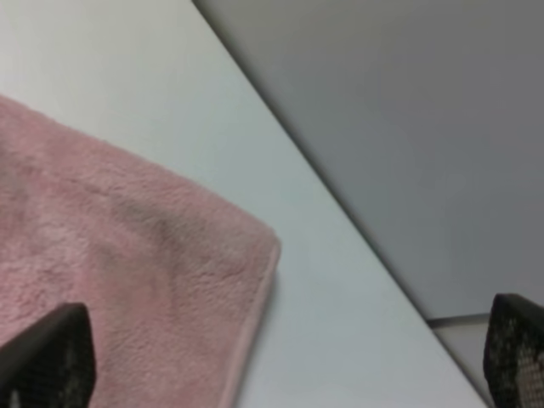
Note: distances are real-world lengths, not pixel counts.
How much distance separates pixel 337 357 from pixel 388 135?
0.121 meters

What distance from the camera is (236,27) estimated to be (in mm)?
296

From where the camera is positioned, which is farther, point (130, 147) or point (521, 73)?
point (130, 147)

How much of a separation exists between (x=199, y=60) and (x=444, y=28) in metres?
0.150

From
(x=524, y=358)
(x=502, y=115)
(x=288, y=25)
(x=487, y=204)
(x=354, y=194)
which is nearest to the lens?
(x=524, y=358)

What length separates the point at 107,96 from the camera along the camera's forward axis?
27.2 centimetres

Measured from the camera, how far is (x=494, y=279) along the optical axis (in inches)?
9.71

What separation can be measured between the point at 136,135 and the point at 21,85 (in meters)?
0.058

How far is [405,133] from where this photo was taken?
24.0 cm

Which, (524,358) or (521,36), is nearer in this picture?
(524,358)

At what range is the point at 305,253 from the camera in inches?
11.50

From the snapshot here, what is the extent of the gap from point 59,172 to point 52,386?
0.523ft

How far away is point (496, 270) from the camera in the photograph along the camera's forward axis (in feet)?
0.798

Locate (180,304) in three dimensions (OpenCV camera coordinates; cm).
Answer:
(-4.2, 4.5, 23.7)

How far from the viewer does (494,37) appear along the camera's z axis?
0.609ft

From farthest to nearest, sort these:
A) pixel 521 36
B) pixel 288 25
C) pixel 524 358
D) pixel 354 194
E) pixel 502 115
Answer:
pixel 354 194 > pixel 288 25 > pixel 502 115 > pixel 521 36 > pixel 524 358

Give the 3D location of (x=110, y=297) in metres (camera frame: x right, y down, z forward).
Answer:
(-0.071, 0.040, 0.227)

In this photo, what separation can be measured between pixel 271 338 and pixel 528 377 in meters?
0.185

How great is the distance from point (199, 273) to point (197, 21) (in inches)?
6.17

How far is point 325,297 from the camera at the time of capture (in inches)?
11.37

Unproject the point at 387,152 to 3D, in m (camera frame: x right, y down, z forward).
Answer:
(0.056, -0.026, 0.256)

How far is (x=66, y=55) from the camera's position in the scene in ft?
0.884

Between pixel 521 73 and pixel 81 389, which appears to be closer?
pixel 81 389
